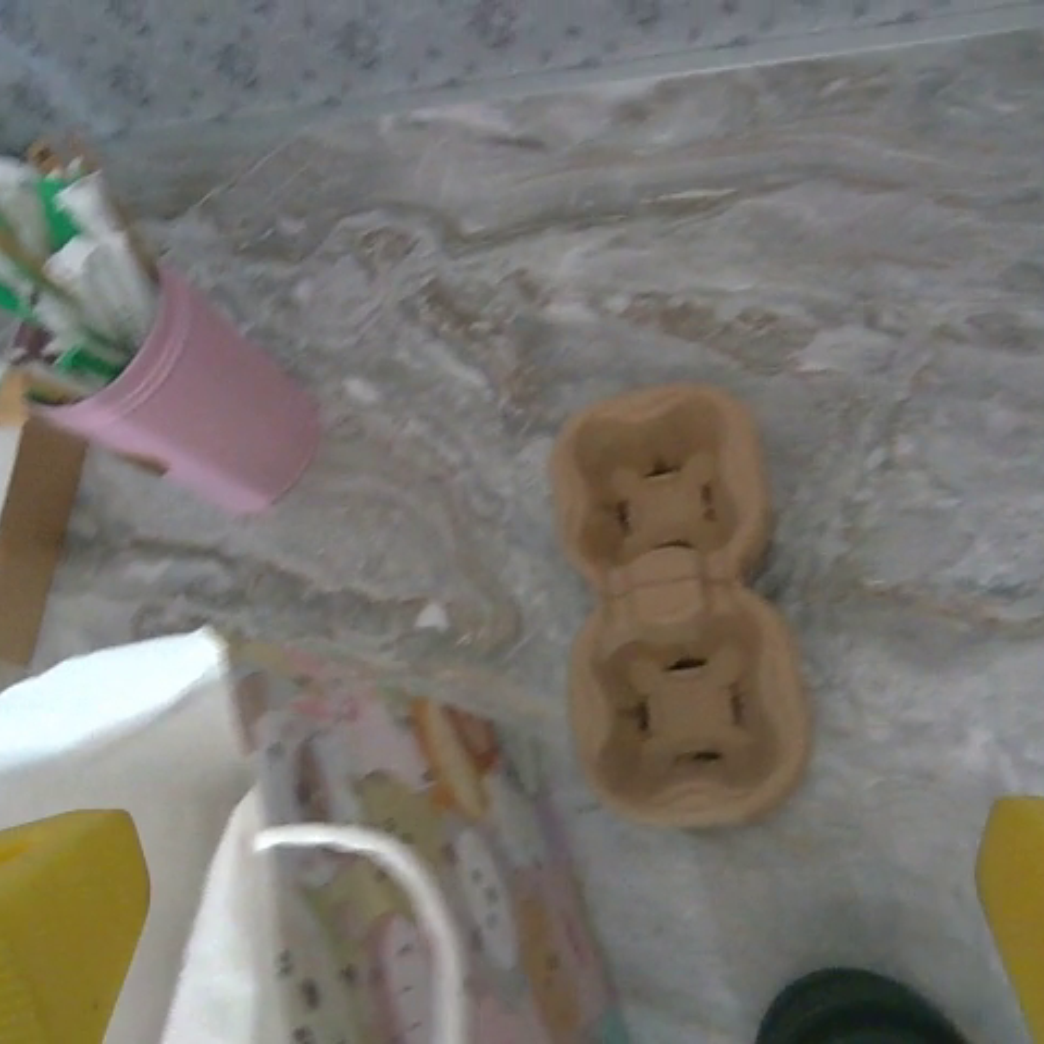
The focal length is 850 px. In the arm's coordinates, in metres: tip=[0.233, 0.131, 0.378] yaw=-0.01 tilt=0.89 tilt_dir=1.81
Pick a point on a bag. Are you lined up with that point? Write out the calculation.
Bag: pixel (366, 871)
Where the gripper would land if it went straight down: (786, 878)
Offset right in the image: about -0.104 m
Offset up in the image: about 0.002 m
Image right, in the arm's axes = (cos(yaw), sin(yaw)) = (cos(-0.01), sin(-0.01)) = (1.000, -0.010)
Image up, in the arm's axes = (-sin(yaw), cos(yaw)) = (0.010, 1.000)
Move = offset right * image right + offset up * image up = -0.104 * (1.000, -0.010) + 0.002 * (0.010, 1.000) = (-0.104, 0.003) m
Goal = tip + move = (0.233, 0.131) + (-0.104, 0.003) = (0.129, 0.134) m
Distance to move = sqrt((-0.104)^2 + 0.003^2) = 0.104 m
Lined up (within 0.02 m)? 0.104 >= 0.02, so no
